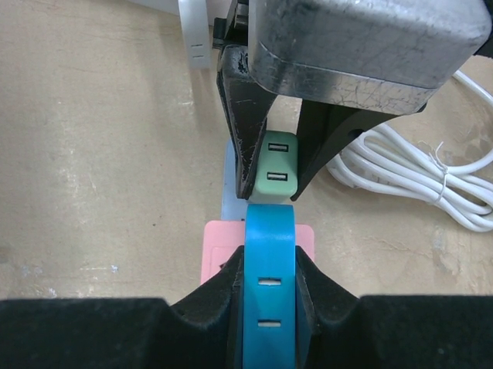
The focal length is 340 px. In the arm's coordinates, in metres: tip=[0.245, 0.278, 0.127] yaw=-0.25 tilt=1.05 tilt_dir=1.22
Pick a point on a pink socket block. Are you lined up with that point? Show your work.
Pink socket block: at (224, 231)
Where the gripper would land if lowered vertically: (245, 257)
Offset right in the picture ≈ -0.020 m
Offset up in the picture ≈ 0.009 m
Picture right, in the arm's axes = (cos(yaw), sin(yaw)) = (cos(-0.25), sin(-0.25)) = (0.969, -0.247)
Picture up, in the arm's axes = (-sin(yaw), cos(yaw)) = (0.247, 0.969)
Move = offset right × picture right + offset up × picture up = -0.020 × (0.969, -0.247) + 0.009 × (0.247, 0.969) = (-0.017, 0.014) m
New position = tip + move = (0.245, 0.278) + (-0.017, 0.014) = (0.228, 0.292) m
Distance to move = √((-0.017)² + 0.014²) = 0.022 m
Lined up (within 0.02 m)? 0.022 ≥ 0.02, so no
